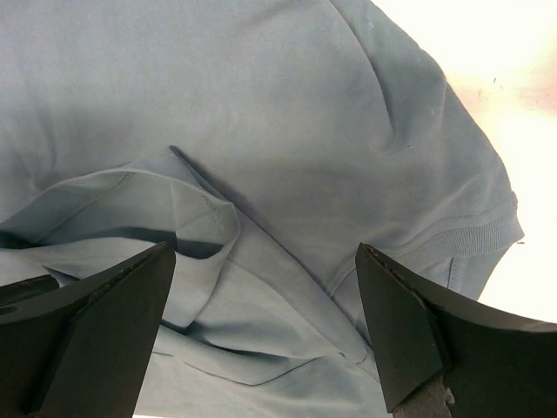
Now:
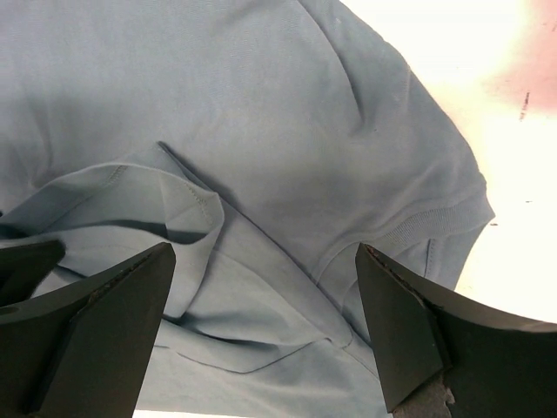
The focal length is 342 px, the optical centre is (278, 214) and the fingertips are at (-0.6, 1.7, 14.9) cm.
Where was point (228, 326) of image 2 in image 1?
[238, 337]
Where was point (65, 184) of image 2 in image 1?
[69, 187]
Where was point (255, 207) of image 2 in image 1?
[271, 218]
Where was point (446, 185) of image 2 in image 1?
[478, 203]
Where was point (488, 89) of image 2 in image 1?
[527, 102]
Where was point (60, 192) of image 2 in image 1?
[64, 196]
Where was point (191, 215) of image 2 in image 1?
[202, 224]
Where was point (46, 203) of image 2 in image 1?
[49, 207]
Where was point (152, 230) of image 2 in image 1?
[161, 240]
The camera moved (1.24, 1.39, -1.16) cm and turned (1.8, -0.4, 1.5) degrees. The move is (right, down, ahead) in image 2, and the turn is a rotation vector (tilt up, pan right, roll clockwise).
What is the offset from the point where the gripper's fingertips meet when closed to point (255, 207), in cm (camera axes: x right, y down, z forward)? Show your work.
Same point in image 1: (271, 218)
Lens distortion: small
With the camera's turn undone = (271, 218) rotated by (-1.8, 0.4, -1.5) degrees = (274, 229)
Shift in y = 229 - 207 = 22 px
Pixels from centre = 229 - 214 = 15 px
Depth = (focal length × move down - pixels from centre × move ahead) / shift = (342 × 1.39 - 15 × (-1.16)) / 22 = (475.38 - (-17.4)) / 22 = 492.78 / 22 = 22.4 cm
Right of the camera = (x - centre x) × depth / focal length = (255 - 278) × 22.4 / 342 = -1.5 cm
Down from the camera = (y - centre y) × depth / focal length = (207 - 214) × 22.4 / 342 = -0.5 cm
From the fingertips = (right, down, depth) - fingertips = (-1.5, -0.5, 22.4) - (-0.6, 1.7, 14.9) = (-0.9, -2.2, 7.5) cm
Between the fingers? no
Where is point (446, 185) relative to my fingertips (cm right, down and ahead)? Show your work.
Same point in image 1: (478, 203)
Lens distortion: small
With the camera's turn undone = (478, 203) rotated by (-1.8, 0.4, -1.5) degrees = (481, 208)
Shift in x = 481 - 446 = 35 px
Pixels from centre = 481 - 278 = 203 px
Depth = (focal length × move right - pixels from centre × move ahead) / shift = (342 × 1.24 - 203 × (-1.16)) / 35 = (424.08 - (-235.48)) / 35 = 659.56 / 35 = 18.8 cm
Right of the camera = (x - centre x) × depth / focal length = (446 - 278) × 18.8 / 342 = 9.2 cm
Down from the camera = (y - centre y) × depth / focal length = (185 - 214) × 18.8 / 342 = -1.6 cm
From the fingertips = (right, down, depth) - fingertips = (9.2, -1.6, 18.8) - (-0.6, 1.7, 14.9) = (9.8, -3.3, 3.9) cm
Between the fingers? no
